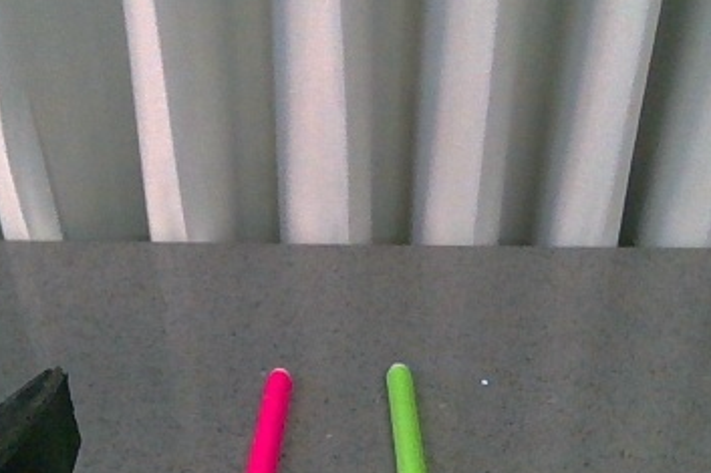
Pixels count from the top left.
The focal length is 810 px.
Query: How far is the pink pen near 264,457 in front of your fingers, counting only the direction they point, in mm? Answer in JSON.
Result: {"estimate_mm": 237}
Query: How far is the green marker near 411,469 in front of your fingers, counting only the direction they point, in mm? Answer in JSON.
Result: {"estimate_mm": 229}
